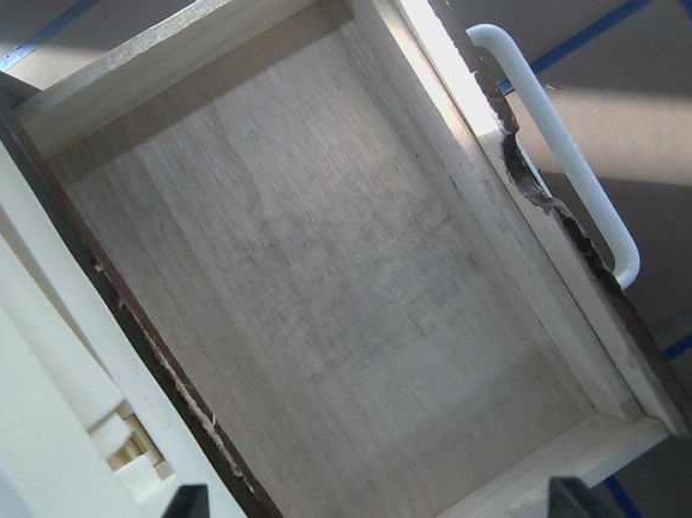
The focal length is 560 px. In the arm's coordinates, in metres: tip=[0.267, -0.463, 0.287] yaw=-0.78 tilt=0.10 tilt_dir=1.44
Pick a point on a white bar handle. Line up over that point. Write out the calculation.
White bar handle: pixel (489, 36)
Where the gripper would land: (373, 380)
Offset right in the image ≈ 0.064 m
Offset up in the image ≈ 0.187 m
Image right, in the arm's axes = (cos(yaw), sin(yaw)) = (cos(-0.78), sin(-0.78)) = (0.711, -0.703)
Image up, in the arm's axes = (-sin(yaw), cos(yaw)) = (0.703, 0.711)
Move = offset right × image right + offset up × image up = 0.064 × (0.711, -0.703) + 0.187 × (0.703, 0.711) = (0.177, 0.088) m
Target = tip + move = (0.267, -0.463) + (0.177, 0.088) = (0.444, -0.375) m
Distance to move = √(0.177² + 0.088²) = 0.198 m
Lined up already (within 0.02 m)? 0.198 ≥ 0.02, so no
